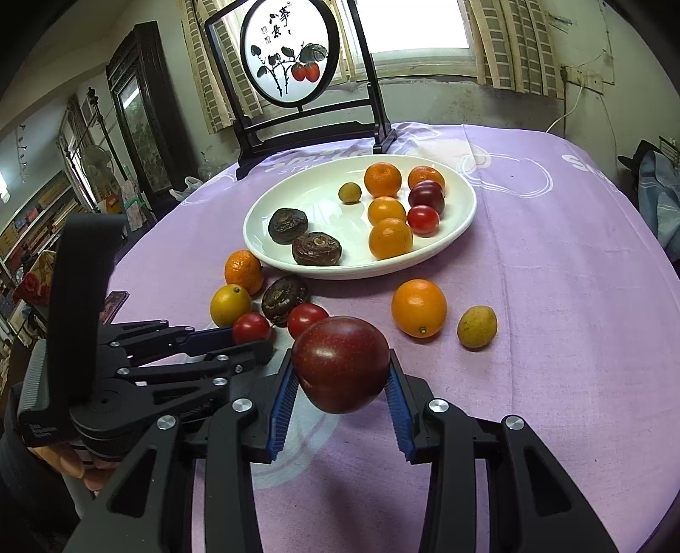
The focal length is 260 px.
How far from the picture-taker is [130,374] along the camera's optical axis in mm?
95

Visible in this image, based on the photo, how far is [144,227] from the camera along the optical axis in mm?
1539

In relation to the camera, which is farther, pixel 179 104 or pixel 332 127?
pixel 179 104

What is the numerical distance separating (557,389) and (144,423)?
0.216 metres

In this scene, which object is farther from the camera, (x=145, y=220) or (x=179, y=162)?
(x=145, y=220)

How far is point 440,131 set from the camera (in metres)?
0.448

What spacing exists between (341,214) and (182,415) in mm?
262

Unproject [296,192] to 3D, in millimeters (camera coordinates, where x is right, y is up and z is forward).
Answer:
(-63, 136, 343)

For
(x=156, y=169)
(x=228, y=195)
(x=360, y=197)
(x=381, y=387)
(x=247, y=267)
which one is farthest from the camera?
(x=156, y=169)

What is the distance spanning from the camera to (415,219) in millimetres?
230

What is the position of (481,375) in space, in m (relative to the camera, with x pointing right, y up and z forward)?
(0.087, -0.053, 0.140)

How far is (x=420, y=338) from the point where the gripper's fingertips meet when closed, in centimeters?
6.8

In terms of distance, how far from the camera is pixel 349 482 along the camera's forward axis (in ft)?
0.378

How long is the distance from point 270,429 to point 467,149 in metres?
0.460

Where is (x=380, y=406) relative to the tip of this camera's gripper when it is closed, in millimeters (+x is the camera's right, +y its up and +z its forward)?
(22, -33, 15)

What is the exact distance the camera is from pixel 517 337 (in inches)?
5.83

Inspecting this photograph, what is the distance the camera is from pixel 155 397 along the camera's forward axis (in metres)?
0.089

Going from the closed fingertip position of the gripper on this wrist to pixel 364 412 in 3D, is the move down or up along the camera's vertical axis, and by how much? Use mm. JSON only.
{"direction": "down", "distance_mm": 37}

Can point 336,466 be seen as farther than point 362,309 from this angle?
No

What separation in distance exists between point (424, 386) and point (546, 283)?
16.0cm

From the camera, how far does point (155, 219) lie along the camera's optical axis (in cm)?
158.4

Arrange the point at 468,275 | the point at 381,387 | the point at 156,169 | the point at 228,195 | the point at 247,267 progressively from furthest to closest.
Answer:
the point at 156,169 > the point at 228,195 > the point at 247,267 > the point at 468,275 > the point at 381,387

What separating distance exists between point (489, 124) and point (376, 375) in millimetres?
1145

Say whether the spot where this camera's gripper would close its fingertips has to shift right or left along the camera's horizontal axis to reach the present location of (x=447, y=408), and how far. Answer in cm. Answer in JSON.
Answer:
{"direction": "right", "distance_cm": 3.3}

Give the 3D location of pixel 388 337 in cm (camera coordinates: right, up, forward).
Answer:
(3.3, -3.3, 17.7)

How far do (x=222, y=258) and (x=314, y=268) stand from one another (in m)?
0.174

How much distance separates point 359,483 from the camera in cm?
11.3
